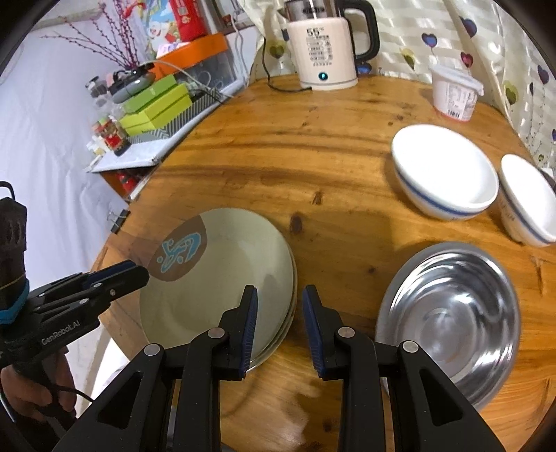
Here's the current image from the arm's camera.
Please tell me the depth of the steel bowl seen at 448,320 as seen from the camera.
Depth: 12.2 cm.
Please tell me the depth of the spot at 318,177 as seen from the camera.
Depth: 23.9 cm.
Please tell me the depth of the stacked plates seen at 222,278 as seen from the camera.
Depth: 17.7 cm.
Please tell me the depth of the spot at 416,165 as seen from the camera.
Depth: 14.2 cm.
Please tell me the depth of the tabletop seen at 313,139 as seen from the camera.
Depth: 28.5 cm.
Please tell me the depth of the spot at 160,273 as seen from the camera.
Depth: 18.5 cm.
